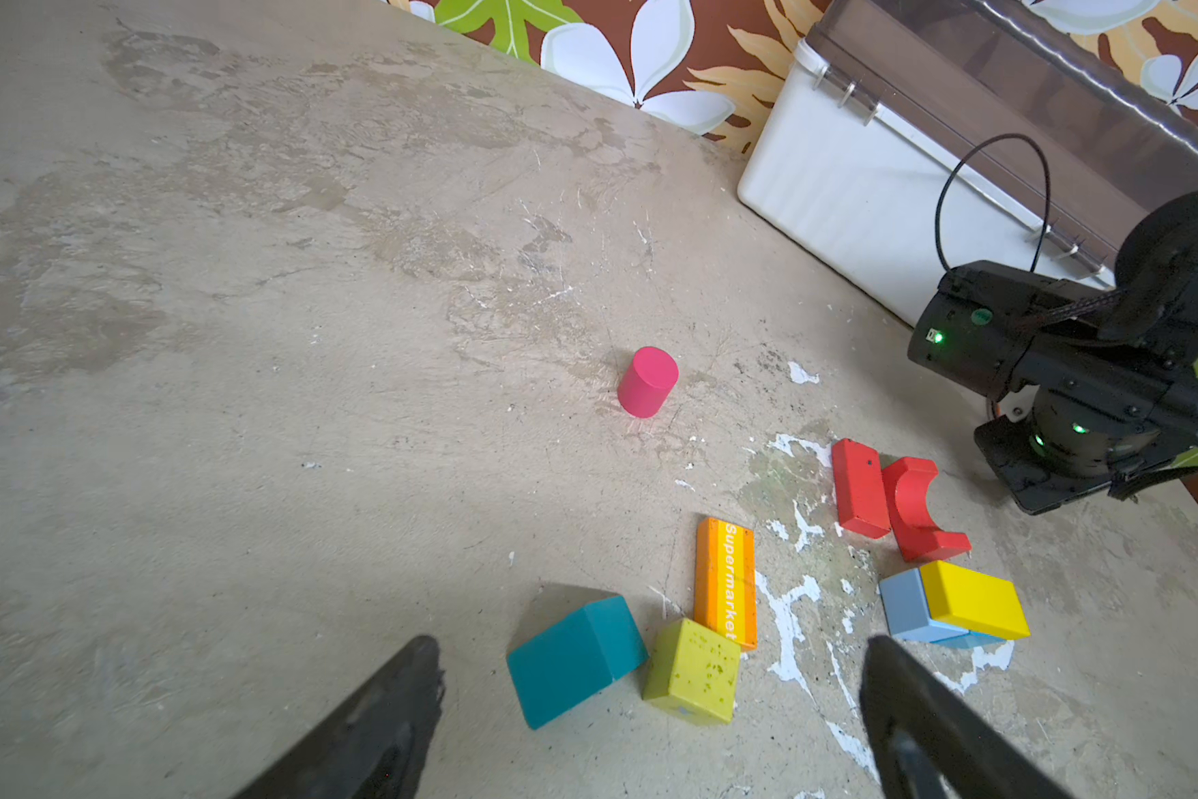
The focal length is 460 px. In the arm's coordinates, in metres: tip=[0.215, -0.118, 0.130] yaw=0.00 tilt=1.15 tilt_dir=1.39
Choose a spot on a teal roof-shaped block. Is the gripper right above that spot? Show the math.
Teal roof-shaped block: at (574, 662)
Where the gripper would land: (534, 724)
Gap right in the picture ~ 0.010 m
Gap up in the picture ~ 0.019 m
Picture right, in the arm's axes = (cos(yaw), sin(yaw)) = (cos(0.00), sin(0.00)) = (1.000, 0.000)
Picture up, in the arm's axes = (-sin(yaw), cos(yaw)) = (0.000, 1.000)
Move = gap right * picture right + gap up * picture up = 0.010 * (1.000, 0.000) + 0.019 * (0.000, 1.000) = (0.010, 0.019) m
Target = tip + move = (0.215, -0.118) + (0.010, 0.019) = (0.225, -0.099) m
Distance to move = sqrt(0.010**2 + 0.019**2) = 0.021 m
Lined up (within 0.02 m)? 0.021 >= 0.02, so no
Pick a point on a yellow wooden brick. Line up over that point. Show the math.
Yellow wooden brick: at (974, 599)
Where the gripper would land: (534, 724)
Gap right in the picture ~ 0.225 m
Gap up in the picture ~ 0.056 m
Picture right, in the arm's axes = (cos(yaw), sin(yaw)) = (cos(0.00), sin(0.00)) = (1.000, 0.000)
Picture up, in the arm's axes = (-sin(yaw), cos(yaw)) = (0.000, 1.000)
Move = gap right * picture right + gap up * picture up = 0.225 * (1.000, 0.000) + 0.056 * (0.000, 1.000) = (0.225, 0.056) m
Target = tip + move = (0.215, -0.118) + (0.225, 0.056) = (0.440, -0.062) m
Distance to move = sqrt(0.225**2 + 0.056**2) = 0.232 m
Lined up to begin with (within 0.02 m)? 0.232 >= 0.02, so no
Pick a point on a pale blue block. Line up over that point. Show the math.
Pale blue block: at (904, 602)
Where the gripper would land: (534, 724)
Gap right in the picture ~ 0.204 m
Gap up in the picture ~ 0.059 m
Picture right, in the arm's axes = (cos(yaw), sin(yaw)) = (cos(0.00), sin(0.00)) = (1.000, 0.000)
Picture up, in the arm's axes = (-sin(yaw), cos(yaw)) = (0.000, 1.000)
Move = gap right * picture right + gap up * picture up = 0.204 * (1.000, 0.000) + 0.059 * (0.000, 1.000) = (0.204, 0.059) m
Target = tip + move = (0.215, -0.118) + (0.204, 0.059) = (0.419, -0.059) m
Distance to move = sqrt(0.204**2 + 0.059**2) = 0.212 m
Lined up to begin with (within 0.02 m)? 0.212 >= 0.02, so no
